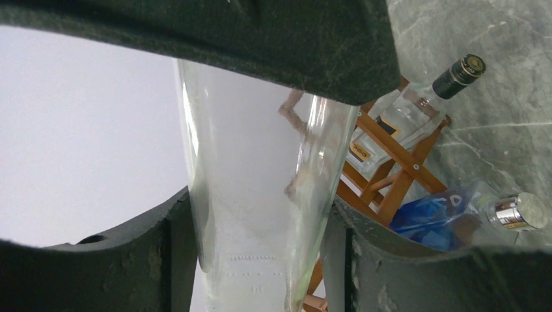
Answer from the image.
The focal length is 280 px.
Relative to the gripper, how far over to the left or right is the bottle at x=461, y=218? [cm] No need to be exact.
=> 20 cm right
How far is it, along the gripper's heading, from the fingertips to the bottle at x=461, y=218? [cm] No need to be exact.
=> about 5 cm
